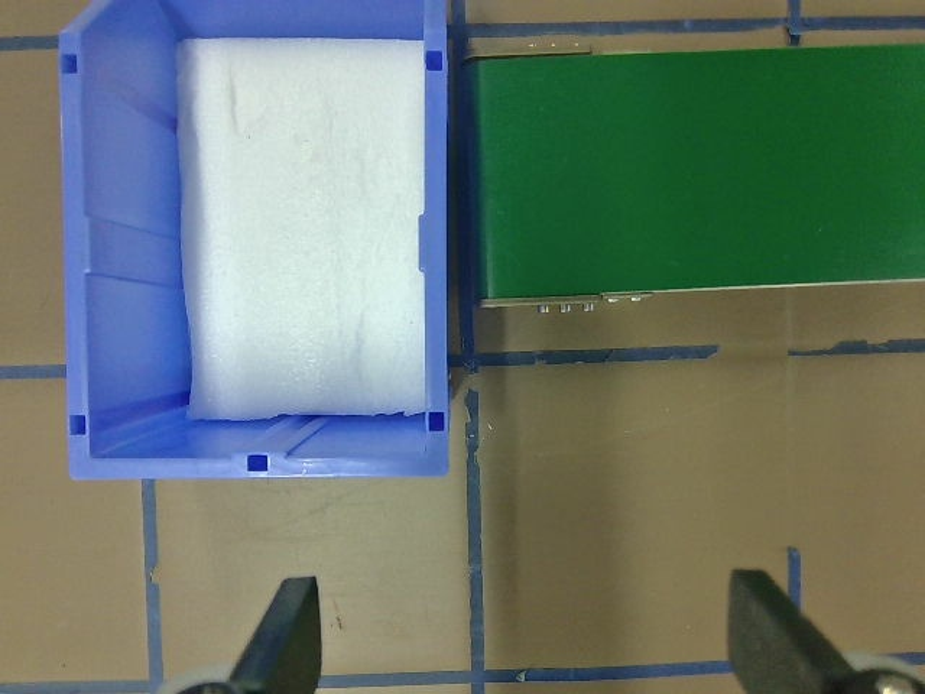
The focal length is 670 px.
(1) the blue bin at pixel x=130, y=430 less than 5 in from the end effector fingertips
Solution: no
